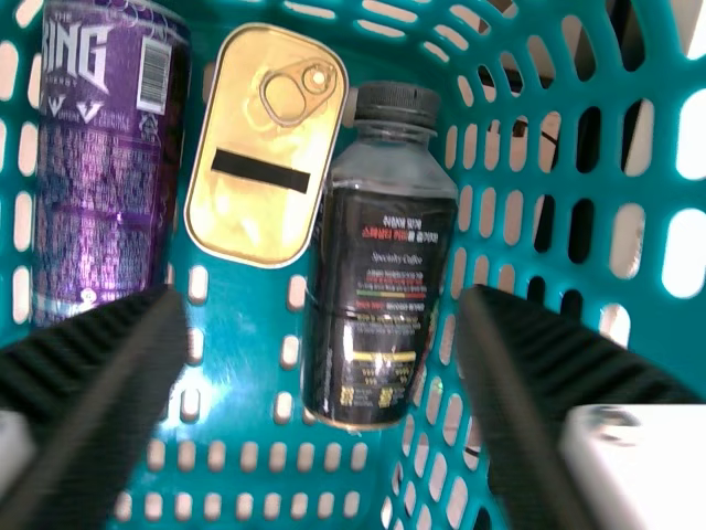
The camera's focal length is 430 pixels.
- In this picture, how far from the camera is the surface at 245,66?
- 170 mm
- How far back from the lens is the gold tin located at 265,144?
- 179 mm
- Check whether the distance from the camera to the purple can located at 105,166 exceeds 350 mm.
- No
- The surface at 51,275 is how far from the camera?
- 171 mm
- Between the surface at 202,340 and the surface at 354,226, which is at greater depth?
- The surface at 202,340
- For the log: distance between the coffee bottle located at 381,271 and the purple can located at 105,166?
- 116 mm
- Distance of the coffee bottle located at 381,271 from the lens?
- 185 mm
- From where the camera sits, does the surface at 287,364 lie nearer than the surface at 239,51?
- No
